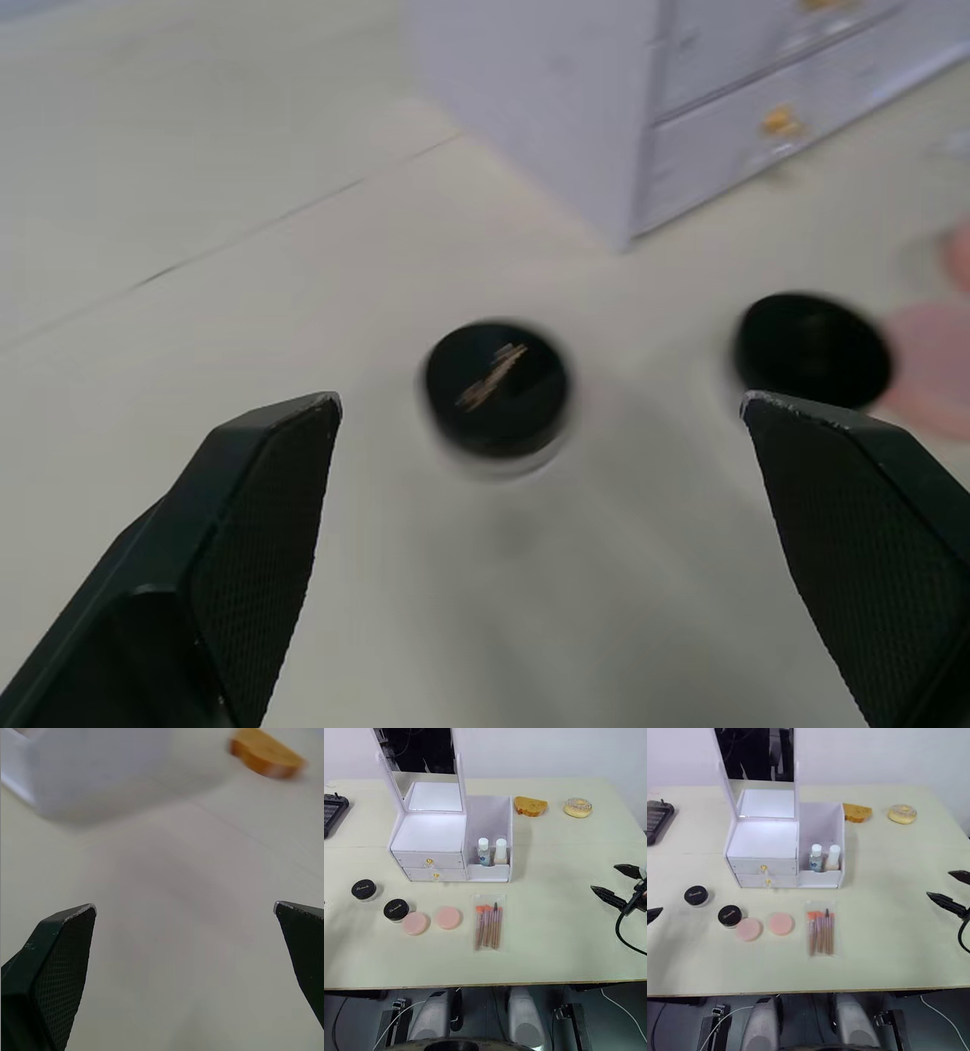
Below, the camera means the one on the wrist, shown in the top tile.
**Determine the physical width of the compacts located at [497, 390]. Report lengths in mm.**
About 49 millimeters.

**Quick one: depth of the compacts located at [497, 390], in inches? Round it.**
About 8 inches.

